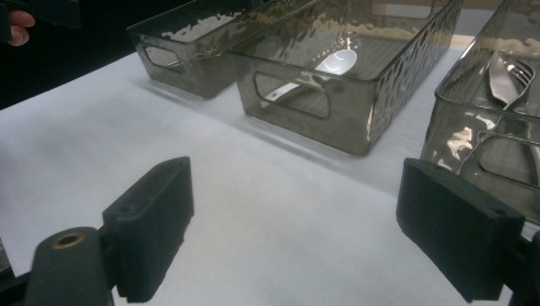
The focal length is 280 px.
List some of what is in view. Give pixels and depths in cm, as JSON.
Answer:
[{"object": "spoon", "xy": [338, 61], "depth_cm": 33.6}, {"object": "bin", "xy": [470, 137], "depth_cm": 16.9}]

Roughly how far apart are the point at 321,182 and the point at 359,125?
0.184 ft

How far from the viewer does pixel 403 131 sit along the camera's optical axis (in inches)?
10.27

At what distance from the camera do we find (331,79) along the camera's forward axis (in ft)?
0.684

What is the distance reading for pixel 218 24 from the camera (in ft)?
1.642

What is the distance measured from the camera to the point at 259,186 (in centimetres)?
23.9

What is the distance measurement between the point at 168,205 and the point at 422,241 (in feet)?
0.251

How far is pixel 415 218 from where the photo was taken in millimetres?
88

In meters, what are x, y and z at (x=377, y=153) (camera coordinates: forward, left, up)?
(0.246, -0.096, -0.001)

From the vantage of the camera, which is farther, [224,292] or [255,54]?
[255,54]

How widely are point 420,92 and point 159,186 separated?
12.13 inches

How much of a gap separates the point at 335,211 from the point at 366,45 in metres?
0.295

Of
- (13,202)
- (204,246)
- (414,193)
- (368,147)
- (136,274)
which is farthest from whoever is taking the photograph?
(13,202)

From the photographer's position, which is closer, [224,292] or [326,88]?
[224,292]

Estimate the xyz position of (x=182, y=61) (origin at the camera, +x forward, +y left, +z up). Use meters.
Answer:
(0.336, 0.105, 0.111)

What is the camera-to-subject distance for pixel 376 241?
187mm

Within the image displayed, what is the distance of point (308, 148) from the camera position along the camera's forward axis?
264mm

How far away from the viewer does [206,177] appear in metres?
0.255
